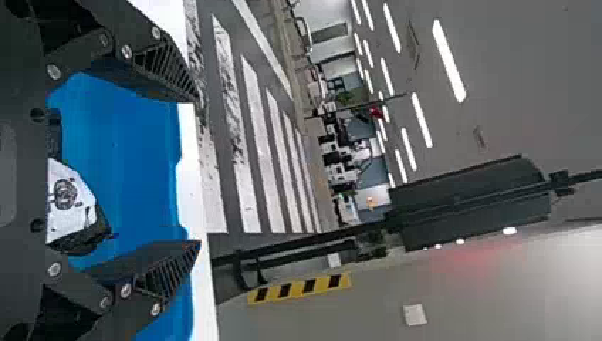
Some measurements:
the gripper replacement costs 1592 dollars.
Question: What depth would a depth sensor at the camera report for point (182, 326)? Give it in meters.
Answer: 0.30 metres.

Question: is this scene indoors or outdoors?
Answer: indoors

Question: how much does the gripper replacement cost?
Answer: the gripper replacement costs 1592 dollars.

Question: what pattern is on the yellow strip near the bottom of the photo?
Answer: black stripes

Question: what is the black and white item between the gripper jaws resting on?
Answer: a blue surface

